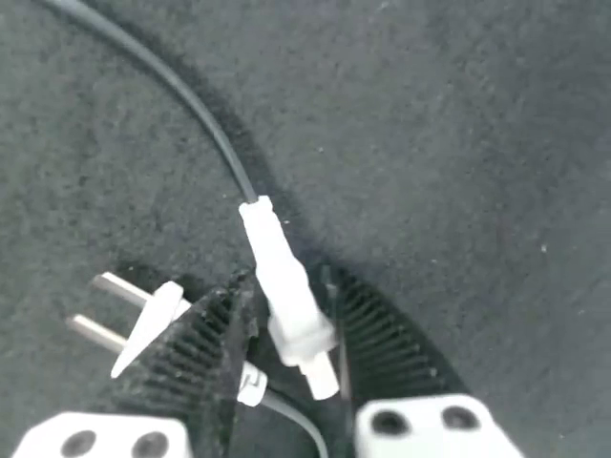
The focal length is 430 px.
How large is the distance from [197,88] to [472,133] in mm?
74

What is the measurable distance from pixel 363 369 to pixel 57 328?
8.1 centimetres

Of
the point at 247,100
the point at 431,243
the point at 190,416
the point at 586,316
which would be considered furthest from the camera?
the point at 586,316

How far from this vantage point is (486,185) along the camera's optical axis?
0.412ft

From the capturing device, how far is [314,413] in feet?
0.466

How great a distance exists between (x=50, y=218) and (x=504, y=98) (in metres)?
0.121

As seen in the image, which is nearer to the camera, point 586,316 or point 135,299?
point 135,299

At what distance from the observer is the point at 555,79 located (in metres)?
0.118

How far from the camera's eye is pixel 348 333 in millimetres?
101

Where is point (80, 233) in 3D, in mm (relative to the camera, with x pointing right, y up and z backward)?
(-54, -3, -108)

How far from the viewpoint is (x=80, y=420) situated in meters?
0.075

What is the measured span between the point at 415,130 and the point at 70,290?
10.0 cm

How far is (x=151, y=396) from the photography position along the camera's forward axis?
0.277 feet

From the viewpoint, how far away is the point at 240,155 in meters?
0.109

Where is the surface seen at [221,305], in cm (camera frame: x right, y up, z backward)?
(-2.0, -2.1, -10.9)

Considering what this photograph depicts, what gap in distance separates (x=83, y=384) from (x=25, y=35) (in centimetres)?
9.1

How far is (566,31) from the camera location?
11.4 centimetres

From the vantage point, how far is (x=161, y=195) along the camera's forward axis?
0.357 feet

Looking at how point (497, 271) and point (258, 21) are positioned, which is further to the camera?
point (497, 271)

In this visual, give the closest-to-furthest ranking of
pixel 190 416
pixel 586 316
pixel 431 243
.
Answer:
pixel 190 416
pixel 431 243
pixel 586 316

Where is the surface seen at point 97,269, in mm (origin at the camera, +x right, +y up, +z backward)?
(-52, -12, -112)

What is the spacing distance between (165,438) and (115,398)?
0.017m

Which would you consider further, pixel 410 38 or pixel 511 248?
pixel 511 248
